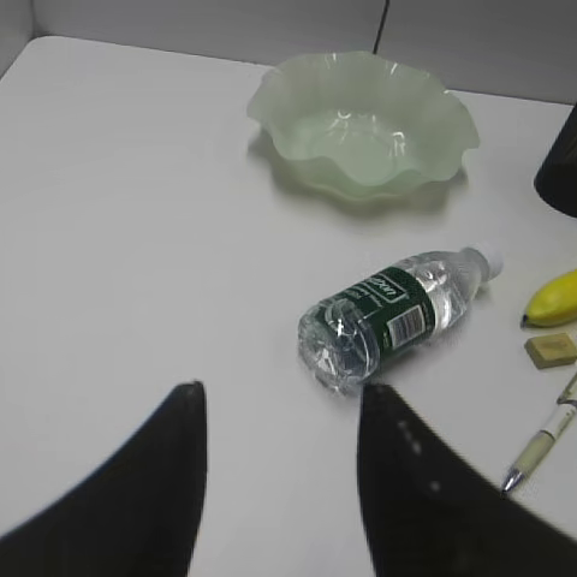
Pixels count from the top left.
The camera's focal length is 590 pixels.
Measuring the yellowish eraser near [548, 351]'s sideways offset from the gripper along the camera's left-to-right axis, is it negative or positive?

positive

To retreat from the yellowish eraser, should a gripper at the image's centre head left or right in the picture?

left

